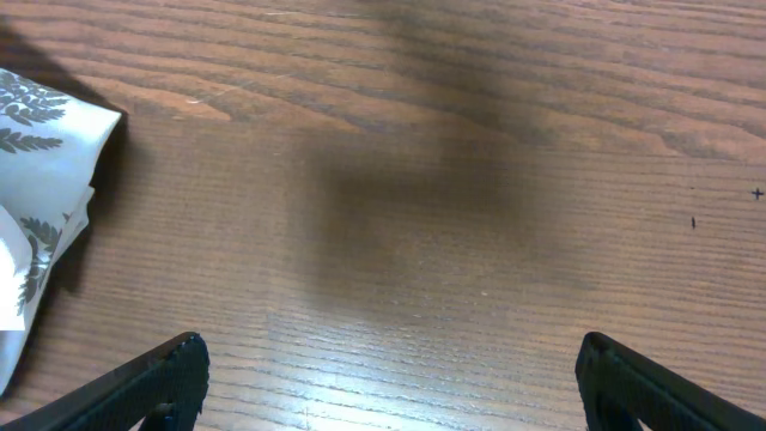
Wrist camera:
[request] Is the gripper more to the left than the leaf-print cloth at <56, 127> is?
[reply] nope
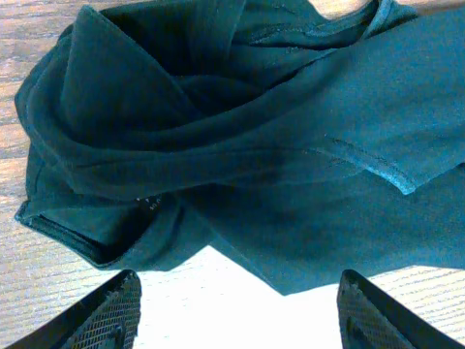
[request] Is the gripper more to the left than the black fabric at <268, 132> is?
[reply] yep
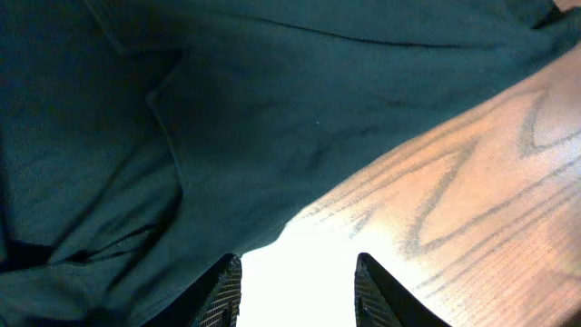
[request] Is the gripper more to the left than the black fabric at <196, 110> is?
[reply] nope
